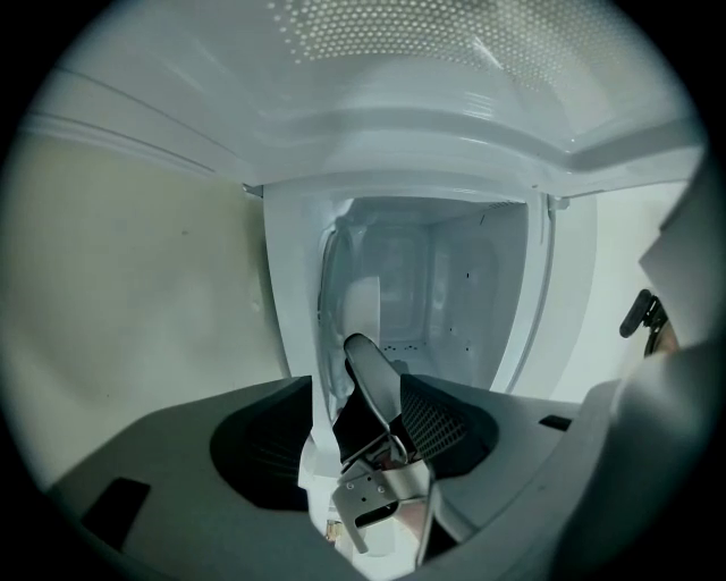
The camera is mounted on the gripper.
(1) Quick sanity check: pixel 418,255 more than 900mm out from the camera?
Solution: No.
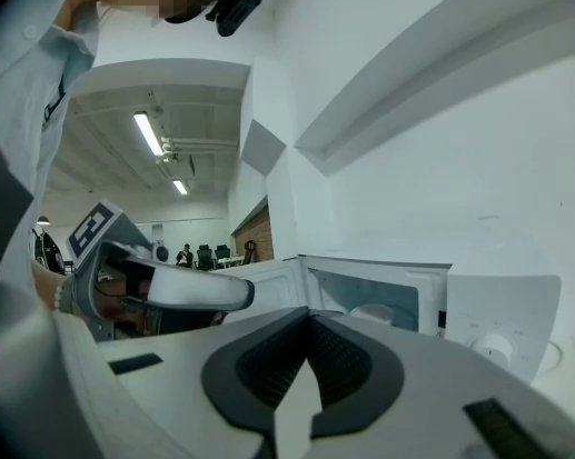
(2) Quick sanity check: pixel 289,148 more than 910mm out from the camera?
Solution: No.
